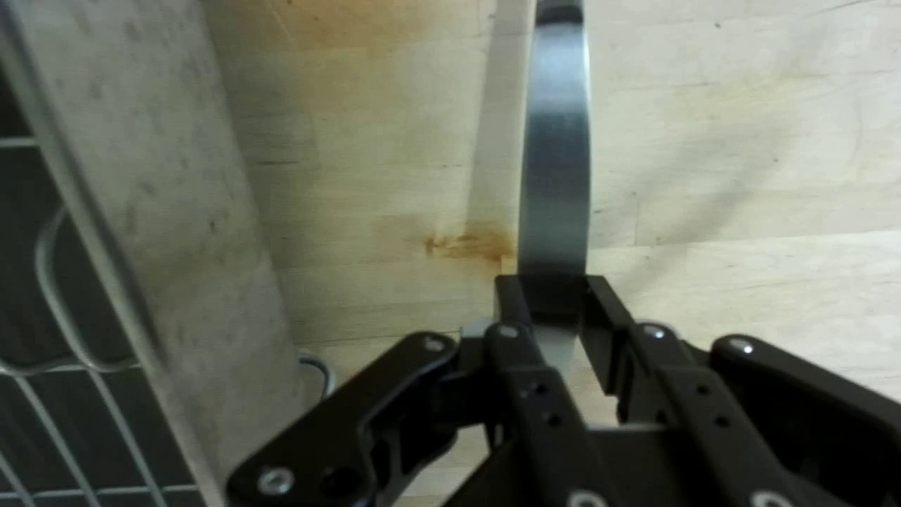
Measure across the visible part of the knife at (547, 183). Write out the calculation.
Actual size: about 2.0 cm
Opposite edges: (521, 182), (590, 185)
Size in pixels = sqrt((590 - 521)^2 + (185 - 182)^2) = 69 px
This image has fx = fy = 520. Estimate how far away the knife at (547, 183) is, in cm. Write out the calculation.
Depth = focal length * actual size / size in pixels = 520 * 2.0 / 69 = 15.1 cm
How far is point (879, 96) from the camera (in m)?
0.20
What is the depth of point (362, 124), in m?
0.21
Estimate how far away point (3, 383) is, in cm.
21.0
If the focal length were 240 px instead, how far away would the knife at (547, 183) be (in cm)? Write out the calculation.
Depth = focal length * actual size / size in pixels = 240 * 2.0 / 69 = 7.0 cm
